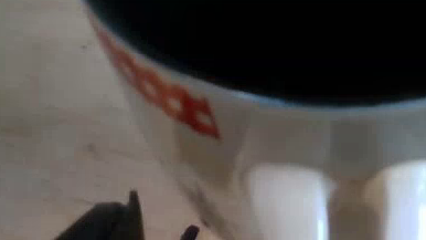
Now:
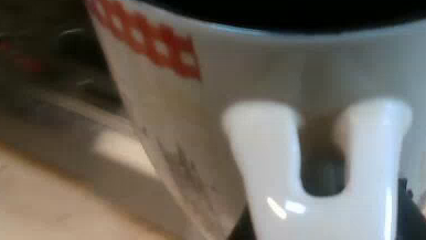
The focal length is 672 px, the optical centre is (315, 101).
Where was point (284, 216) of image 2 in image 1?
moved
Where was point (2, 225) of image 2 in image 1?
out of view
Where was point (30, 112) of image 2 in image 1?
out of view
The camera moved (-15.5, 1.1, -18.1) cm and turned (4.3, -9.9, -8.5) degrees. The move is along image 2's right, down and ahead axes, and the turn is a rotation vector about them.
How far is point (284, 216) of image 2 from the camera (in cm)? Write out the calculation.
Match in image 1: it moved, so can't triangulate
Depth ≈ 8.9 cm
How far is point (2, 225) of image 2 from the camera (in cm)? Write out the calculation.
Match in image 1: out of view, so can't triangulate
Depth ≈ 35.3 cm
